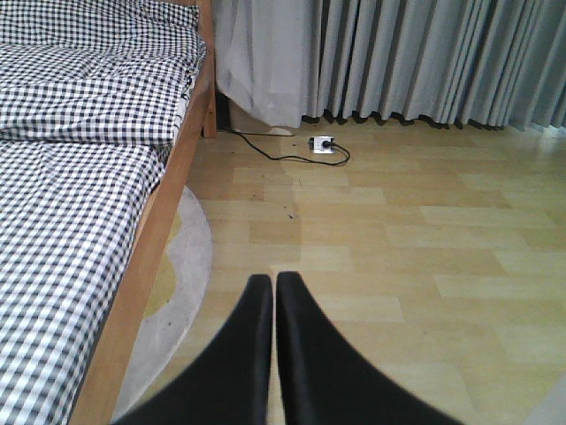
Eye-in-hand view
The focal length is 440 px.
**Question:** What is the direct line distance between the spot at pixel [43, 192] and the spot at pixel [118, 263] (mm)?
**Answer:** Approximately 250 mm

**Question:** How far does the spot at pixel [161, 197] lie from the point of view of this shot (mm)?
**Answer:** Approximately 1065 mm

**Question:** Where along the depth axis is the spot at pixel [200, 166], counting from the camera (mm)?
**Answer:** Approximately 1940 mm

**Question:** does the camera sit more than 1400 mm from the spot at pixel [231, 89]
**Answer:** Yes

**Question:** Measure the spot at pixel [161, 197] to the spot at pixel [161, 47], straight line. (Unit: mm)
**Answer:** Approximately 754 mm

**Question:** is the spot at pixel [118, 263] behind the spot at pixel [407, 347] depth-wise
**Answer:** No

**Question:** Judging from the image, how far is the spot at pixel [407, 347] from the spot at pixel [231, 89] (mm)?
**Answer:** Approximately 1347 mm

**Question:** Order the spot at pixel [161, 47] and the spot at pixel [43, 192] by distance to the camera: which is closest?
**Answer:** The spot at pixel [43, 192]

